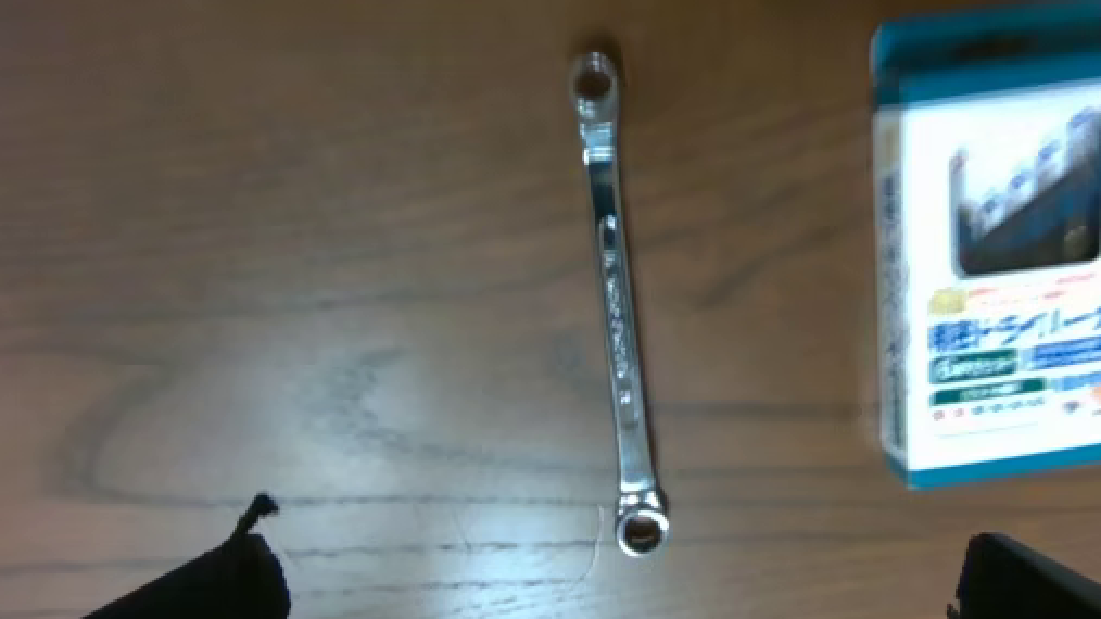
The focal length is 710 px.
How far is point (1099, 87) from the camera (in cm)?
20.3
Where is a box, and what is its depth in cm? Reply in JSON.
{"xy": [1019, 103], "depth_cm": 20.3}
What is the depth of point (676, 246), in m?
0.230
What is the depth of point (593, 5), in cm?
21.0
